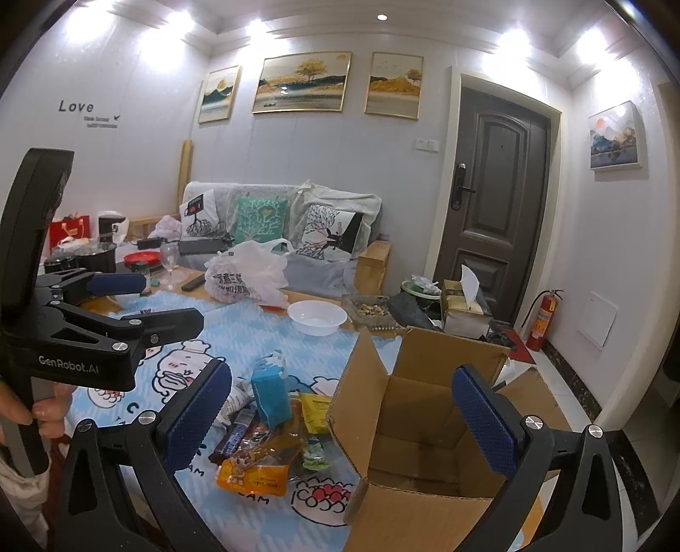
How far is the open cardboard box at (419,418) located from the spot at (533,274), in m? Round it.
Looks like 2.13 m.

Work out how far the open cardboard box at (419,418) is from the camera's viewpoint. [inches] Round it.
It's about 12 in away.

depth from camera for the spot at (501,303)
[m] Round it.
Close to 1.99 m.

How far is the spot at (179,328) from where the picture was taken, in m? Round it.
It's 0.12 m away.

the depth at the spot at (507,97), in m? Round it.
1.38 m from the camera.

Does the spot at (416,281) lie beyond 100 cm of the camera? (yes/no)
Yes

